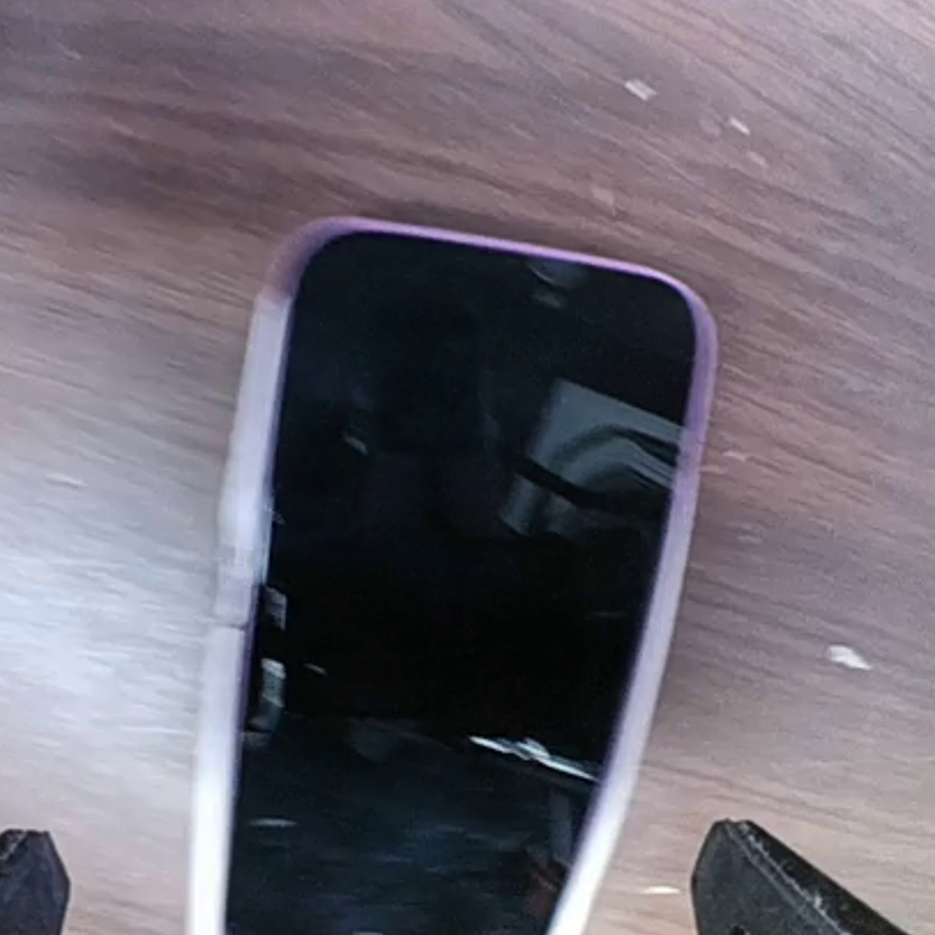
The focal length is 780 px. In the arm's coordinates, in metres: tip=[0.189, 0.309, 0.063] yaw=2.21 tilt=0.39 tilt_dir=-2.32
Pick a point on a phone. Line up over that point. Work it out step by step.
Phone: at (459, 503)
Spot straight below the gripper: (396, 758)
Gap right in the image: about 0.012 m
Gap up in the image: about 0.047 m
Image right, in the arm's axes = (cos(yaw), sin(yaw)) = (cos(2.21), sin(2.21)) = (-0.597, 0.803)
Image up, in the arm's axes = (-sin(yaw), cos(yaw)) = (-0.803, -0.597)
Move = gap right * image right + gap up * image up = 0.012 * (-0.597, 0.803) + 0.047 * (-0.803, -0.597) = (-0.045, -0.018) m
New position = tip + move = (0.189, 0.309) + (-0.045, -0.018) = (0.144, 0.291) m
Distance to move = sqrt((-0.045)^2 + (-0.018)^2) = 0.048 m
Lined up before the move (within 0.02 m)? 0.048 >= 0.02, so no
